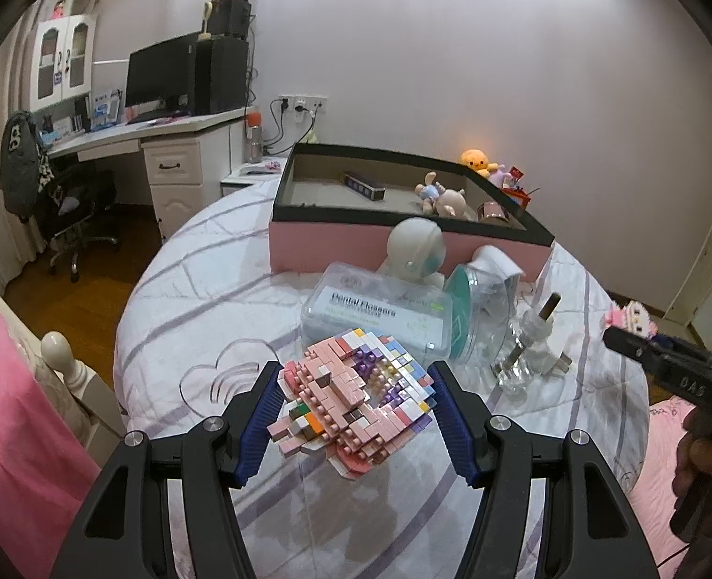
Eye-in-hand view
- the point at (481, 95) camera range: 1078 millimeters
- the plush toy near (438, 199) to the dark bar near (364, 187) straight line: 101 millimeters
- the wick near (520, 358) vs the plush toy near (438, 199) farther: the plush toy
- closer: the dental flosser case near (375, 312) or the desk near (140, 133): the dental flosser case
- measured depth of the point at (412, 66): 1041 millimeters
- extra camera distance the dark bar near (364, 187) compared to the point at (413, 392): 272 millimeters
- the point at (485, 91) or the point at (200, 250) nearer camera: the point at (200, 250)
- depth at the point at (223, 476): 59 millimeters
